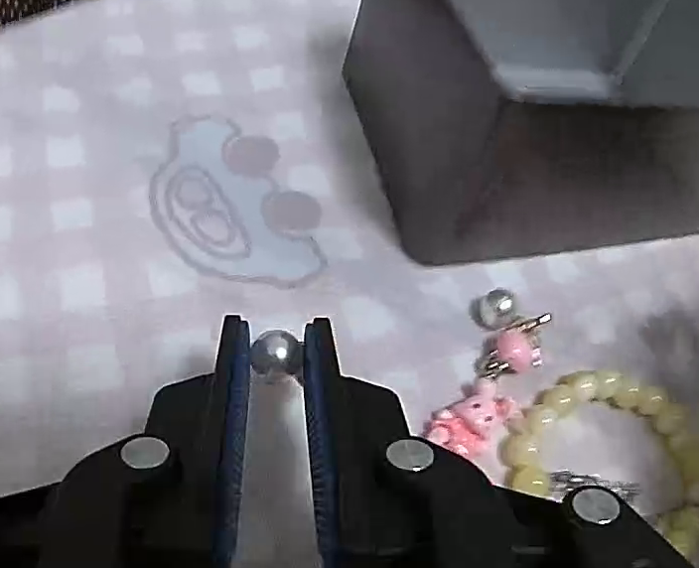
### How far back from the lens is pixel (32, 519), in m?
0.066

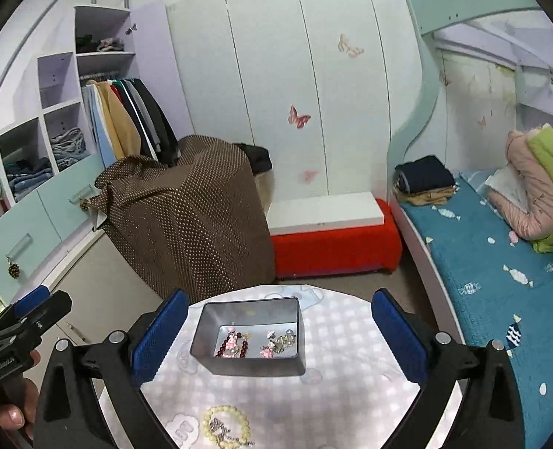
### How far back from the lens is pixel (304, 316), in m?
0.345

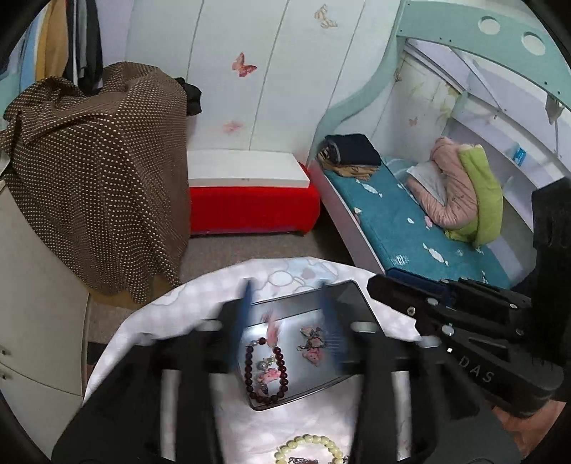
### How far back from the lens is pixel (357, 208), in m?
0.964

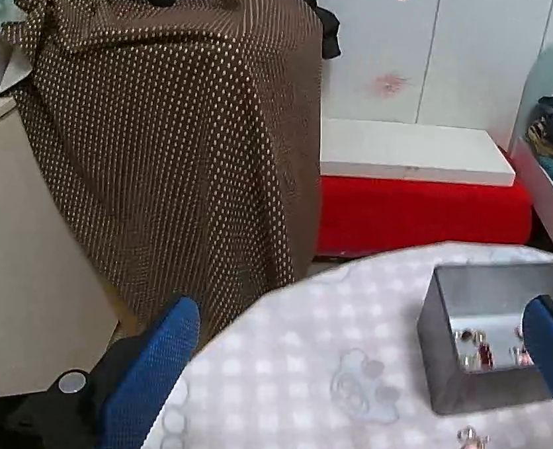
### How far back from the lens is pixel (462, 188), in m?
1.084

